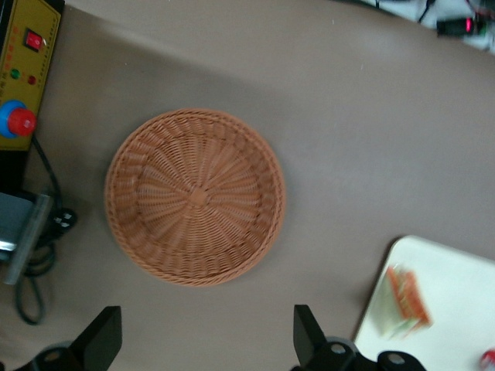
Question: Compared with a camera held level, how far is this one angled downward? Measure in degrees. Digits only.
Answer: 84

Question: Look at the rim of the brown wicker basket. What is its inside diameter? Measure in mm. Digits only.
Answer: 274

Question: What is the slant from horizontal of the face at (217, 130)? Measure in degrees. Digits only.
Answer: 50

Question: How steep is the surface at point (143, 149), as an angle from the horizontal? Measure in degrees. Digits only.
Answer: 53

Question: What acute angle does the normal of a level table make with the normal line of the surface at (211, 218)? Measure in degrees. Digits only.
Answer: 2

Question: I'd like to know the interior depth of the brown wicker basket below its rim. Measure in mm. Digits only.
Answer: 40

